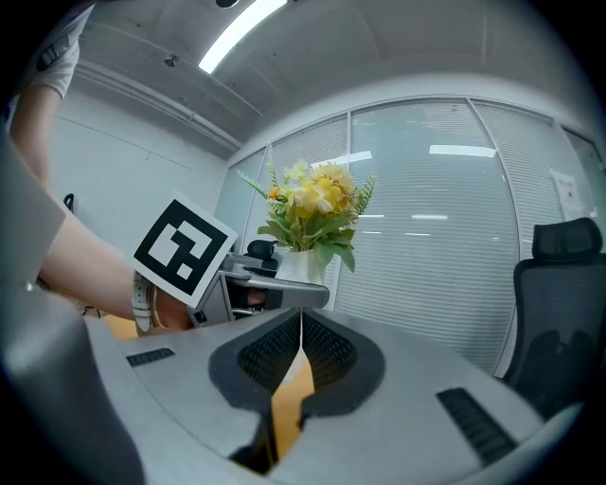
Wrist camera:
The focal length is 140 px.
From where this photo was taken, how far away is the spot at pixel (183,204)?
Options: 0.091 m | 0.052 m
0.091 m
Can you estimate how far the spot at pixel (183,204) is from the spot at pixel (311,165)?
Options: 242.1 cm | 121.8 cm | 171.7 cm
121.8 cm
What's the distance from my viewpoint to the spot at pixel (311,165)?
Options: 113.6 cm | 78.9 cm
113.6 cm
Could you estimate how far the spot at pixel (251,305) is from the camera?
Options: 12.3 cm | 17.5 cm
12.3 cm
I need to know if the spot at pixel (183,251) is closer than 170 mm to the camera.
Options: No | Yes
Yes
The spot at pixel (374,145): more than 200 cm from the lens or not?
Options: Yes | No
No
